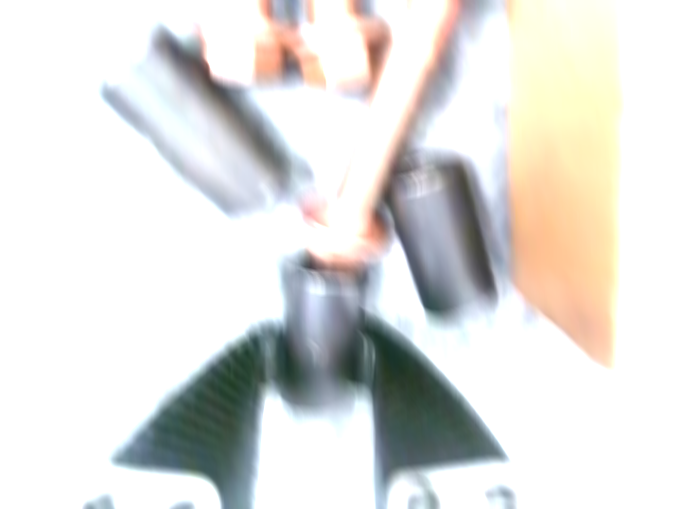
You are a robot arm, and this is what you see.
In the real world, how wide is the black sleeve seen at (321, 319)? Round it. Somewhere near 2 cm.
